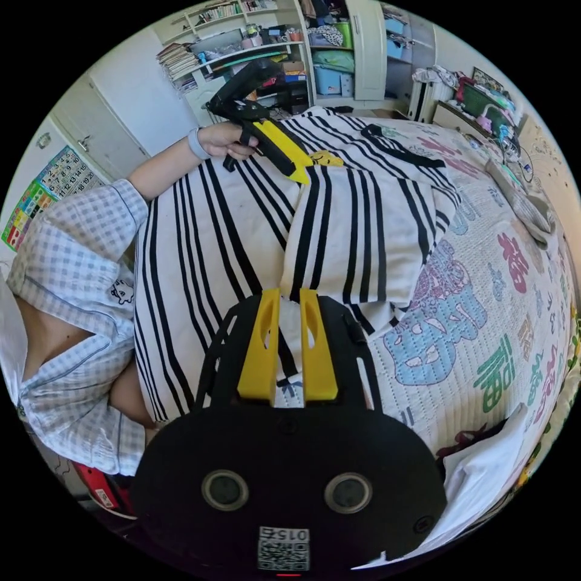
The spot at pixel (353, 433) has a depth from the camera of 4.1 cm.
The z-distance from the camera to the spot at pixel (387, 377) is 14.9 cm.
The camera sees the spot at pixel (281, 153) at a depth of 18.9 cm.
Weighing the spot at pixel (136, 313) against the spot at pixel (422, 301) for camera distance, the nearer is the spot at pixel (422, 301).
